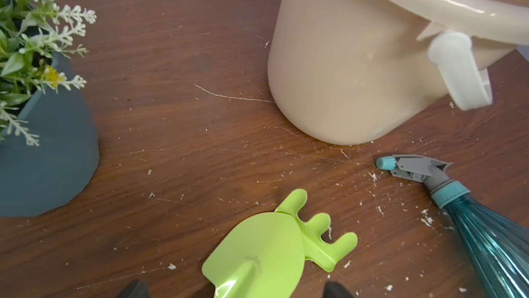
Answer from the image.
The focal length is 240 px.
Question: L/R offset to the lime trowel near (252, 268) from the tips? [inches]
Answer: Right 0.7in.

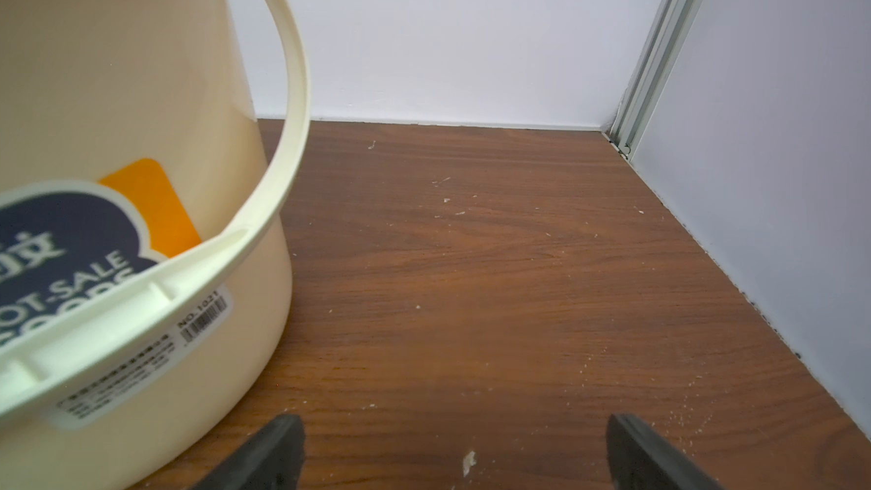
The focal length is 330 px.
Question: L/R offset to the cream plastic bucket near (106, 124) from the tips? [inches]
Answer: Left 3.5in.

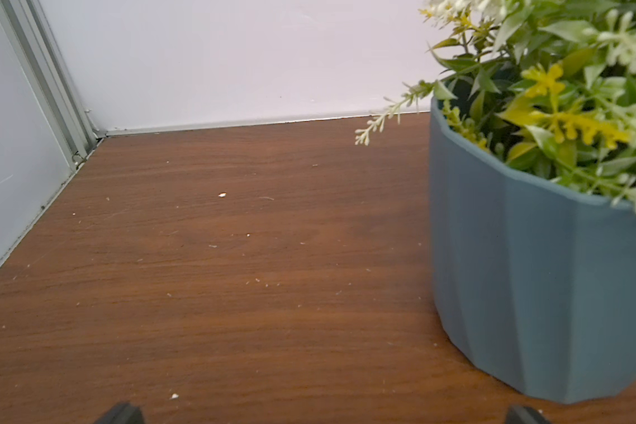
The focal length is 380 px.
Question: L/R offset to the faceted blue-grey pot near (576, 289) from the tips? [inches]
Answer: Right 3.6in.

